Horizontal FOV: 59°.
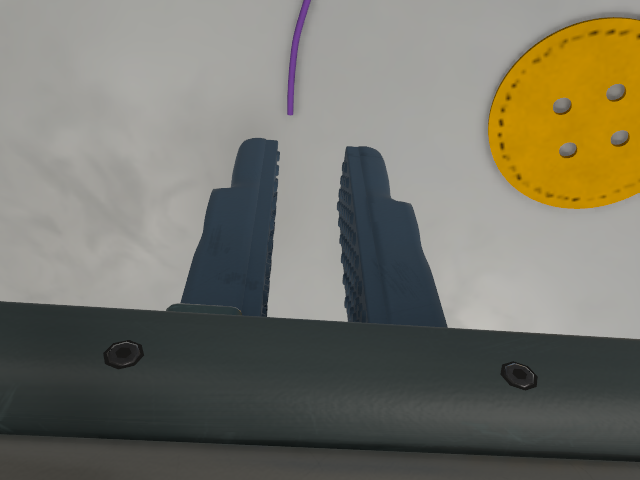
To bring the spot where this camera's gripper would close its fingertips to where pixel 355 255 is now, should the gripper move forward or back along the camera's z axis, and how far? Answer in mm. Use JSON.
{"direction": "back", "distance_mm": 42}

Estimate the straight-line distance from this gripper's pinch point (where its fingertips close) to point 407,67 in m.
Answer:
0.081

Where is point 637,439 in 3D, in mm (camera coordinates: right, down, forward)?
(38, 24, 67)

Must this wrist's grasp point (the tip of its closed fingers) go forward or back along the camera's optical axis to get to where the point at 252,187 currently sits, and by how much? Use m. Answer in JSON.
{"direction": "back", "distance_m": 0.031}

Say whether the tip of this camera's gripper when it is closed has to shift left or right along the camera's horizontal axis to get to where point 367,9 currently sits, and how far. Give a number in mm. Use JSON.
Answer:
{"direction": "right", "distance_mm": 21}

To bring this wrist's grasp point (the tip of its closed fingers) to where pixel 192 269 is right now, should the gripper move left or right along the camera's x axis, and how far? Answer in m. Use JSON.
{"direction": "left", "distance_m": 0.021}

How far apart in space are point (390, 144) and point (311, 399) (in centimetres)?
18.1

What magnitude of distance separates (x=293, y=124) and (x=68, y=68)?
0.098 m

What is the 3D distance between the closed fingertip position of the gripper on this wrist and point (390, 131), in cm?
8.1

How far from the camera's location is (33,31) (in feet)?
0.767

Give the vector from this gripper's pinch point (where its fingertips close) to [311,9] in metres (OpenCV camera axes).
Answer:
(0.000, -0.067, 0.049)

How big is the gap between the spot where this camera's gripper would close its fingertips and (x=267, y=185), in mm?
30

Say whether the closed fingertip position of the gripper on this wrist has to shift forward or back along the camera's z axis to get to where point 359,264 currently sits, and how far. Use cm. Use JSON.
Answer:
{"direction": "back", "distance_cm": 4.8}

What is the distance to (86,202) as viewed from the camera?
0.910ft

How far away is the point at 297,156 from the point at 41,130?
0.119 m

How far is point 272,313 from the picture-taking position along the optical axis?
297 millimetres

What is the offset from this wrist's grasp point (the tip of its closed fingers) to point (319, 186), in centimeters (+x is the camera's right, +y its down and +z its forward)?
(0.3, -0.5, 8.9)

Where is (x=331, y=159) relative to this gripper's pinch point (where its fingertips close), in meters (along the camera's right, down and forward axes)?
(0.008, -0.016, 0.081)

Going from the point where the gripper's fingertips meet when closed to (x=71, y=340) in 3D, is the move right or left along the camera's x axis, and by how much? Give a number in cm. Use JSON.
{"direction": "left", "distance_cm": 2.8}

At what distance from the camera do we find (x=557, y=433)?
0.067 metres
